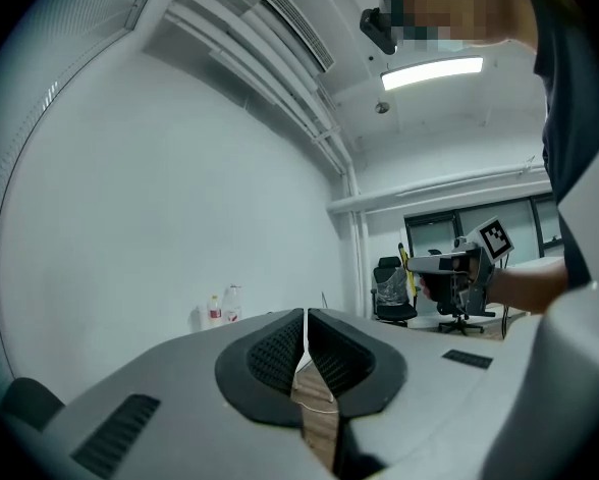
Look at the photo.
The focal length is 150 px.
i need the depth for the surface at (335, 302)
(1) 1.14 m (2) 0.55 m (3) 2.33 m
(3) 2.33 m
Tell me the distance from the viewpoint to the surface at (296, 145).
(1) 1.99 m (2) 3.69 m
(1) 1.99 m
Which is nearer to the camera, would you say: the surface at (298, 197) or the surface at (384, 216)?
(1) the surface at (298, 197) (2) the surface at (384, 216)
(1) the surface at (298, 197)
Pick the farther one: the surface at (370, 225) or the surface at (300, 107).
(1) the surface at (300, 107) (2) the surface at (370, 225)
(2) the surface at (370, 225)
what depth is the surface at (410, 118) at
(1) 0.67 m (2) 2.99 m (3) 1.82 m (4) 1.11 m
(3) 1.82 m
